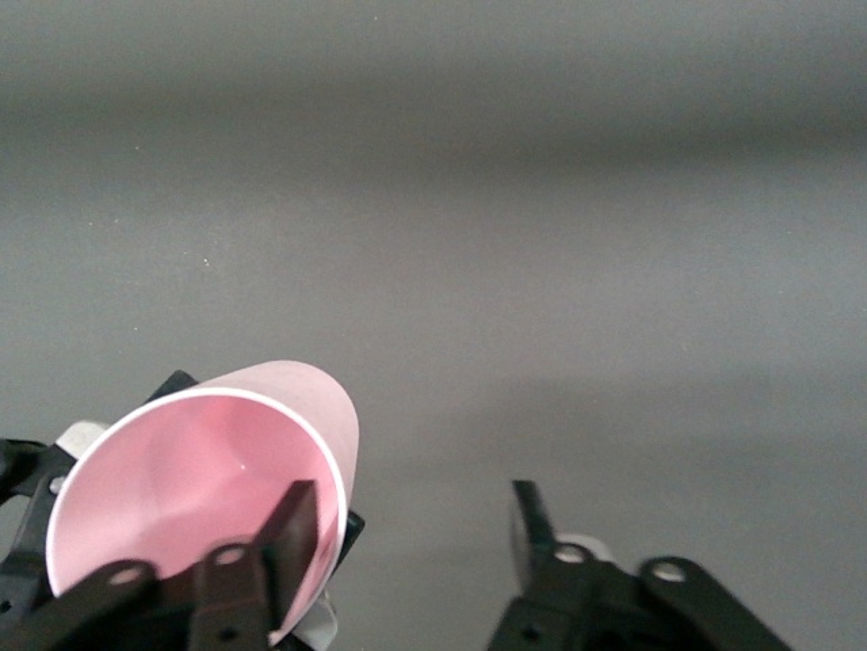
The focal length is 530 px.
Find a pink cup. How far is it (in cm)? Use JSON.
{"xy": [184, 478], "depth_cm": 19.5}
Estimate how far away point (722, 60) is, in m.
0.41
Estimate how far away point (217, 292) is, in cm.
43.3
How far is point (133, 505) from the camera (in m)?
0.17
